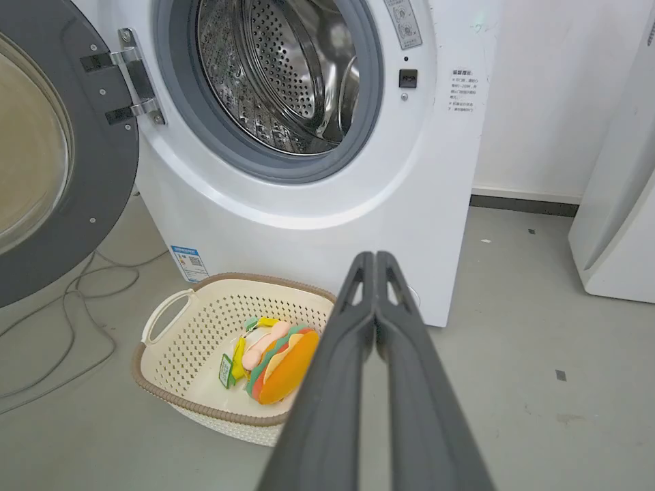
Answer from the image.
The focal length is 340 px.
Taking 40 inches as the threshold, is the surface at (x=526, y=34) beyond it from the camera? True or false?
Answer:
False
Range to the surface at (x=558, y=120)?
Answer:
Roughly 30.1 inches.
Is the surface at (x=15, y=387) further away from the camera than the surface at (x=569, y=450)? True or false?
Answer:
True
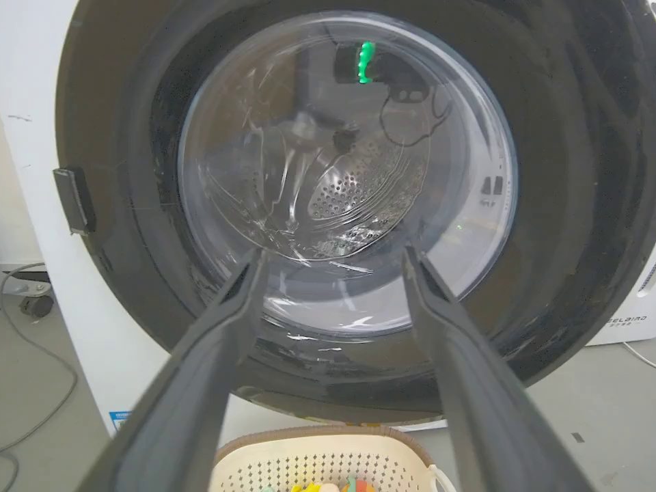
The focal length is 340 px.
Taking 8 inches as the threshold, is the surface at (x=182, y=73) beyond it from the camera? True or false?
Answer:
True
Range to the surface at (x=593, y=438)?
Answer:
Roughly 24.4 inches.
Is the surface at (x=417, y=447) further away from the camera than the surface at (x=181, y=319)? True or false?
Answer:
True
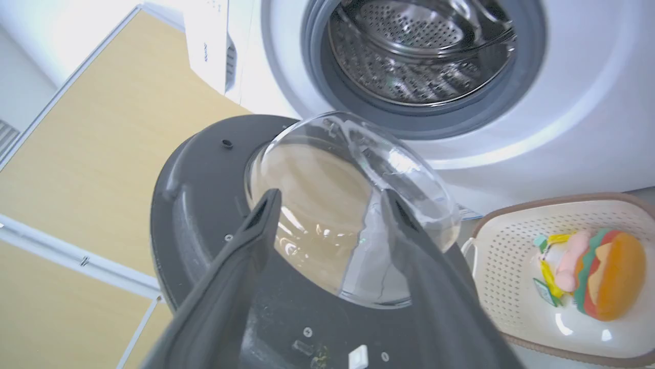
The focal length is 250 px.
Taking 8 inches as the threshold, is the surface at (x=533, y=73) beyond it from the camera? True or false?
Answer:
True
Range to the surface at (x=220, y=78)?
Answer:
Roughly 21.7 inches.
Is the surface at (x=471, y=116) further away from the camera than the surface at (x=200, y=66)? True or false?
Answer:
False
